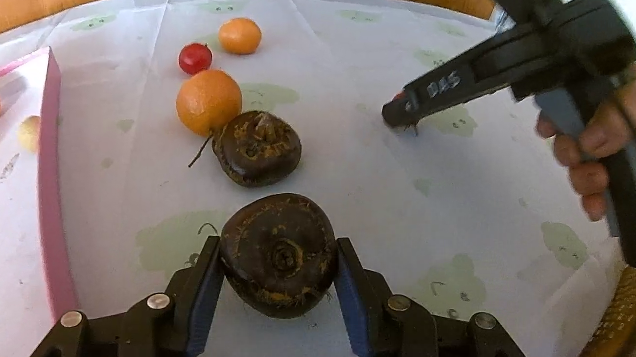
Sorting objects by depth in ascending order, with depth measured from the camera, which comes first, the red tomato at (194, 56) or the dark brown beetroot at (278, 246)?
the dark brown beetroot

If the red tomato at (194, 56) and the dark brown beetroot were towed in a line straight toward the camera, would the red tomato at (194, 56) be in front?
no

